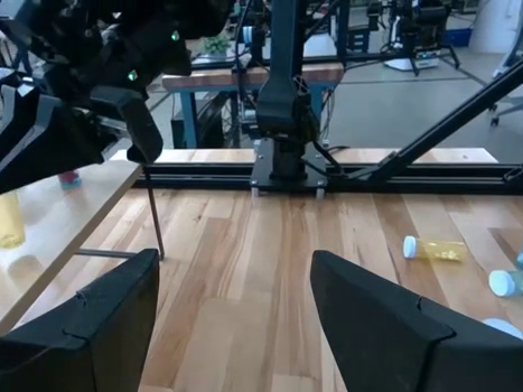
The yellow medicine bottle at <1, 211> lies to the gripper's left.
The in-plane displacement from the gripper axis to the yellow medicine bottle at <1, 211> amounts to 16.7 cm to the left and 4.2 cm down.
